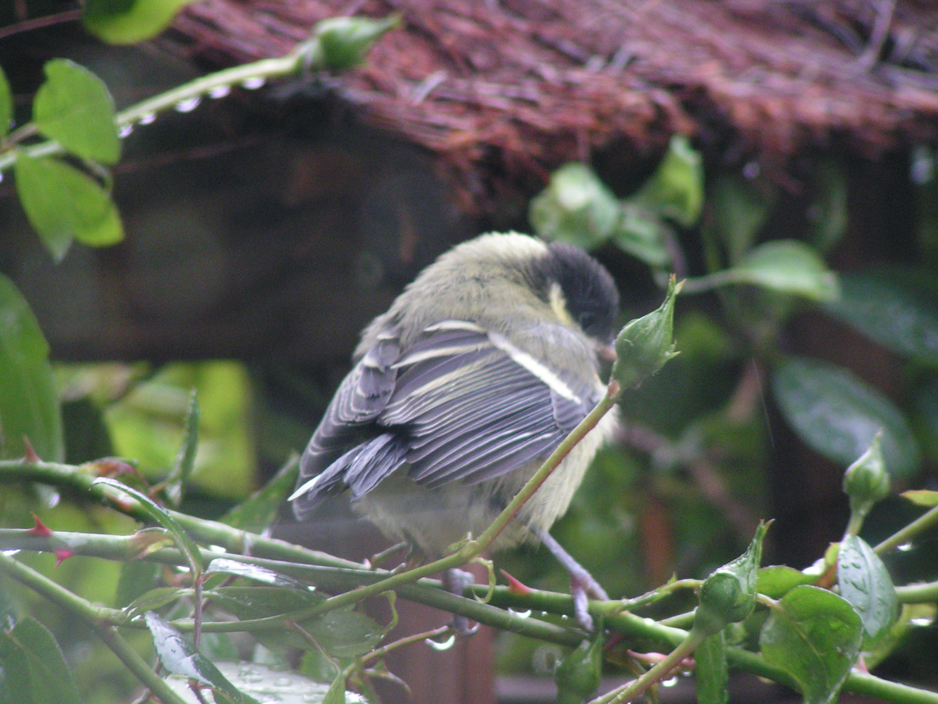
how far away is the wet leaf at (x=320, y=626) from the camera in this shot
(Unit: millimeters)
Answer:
275 mm
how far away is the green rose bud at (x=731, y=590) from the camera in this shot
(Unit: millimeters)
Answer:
256 mm
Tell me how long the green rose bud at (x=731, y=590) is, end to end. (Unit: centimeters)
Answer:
2.6 cm
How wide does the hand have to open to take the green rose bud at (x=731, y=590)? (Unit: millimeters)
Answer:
11 mm
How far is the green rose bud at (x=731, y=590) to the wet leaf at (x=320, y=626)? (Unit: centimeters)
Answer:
8.8 cm
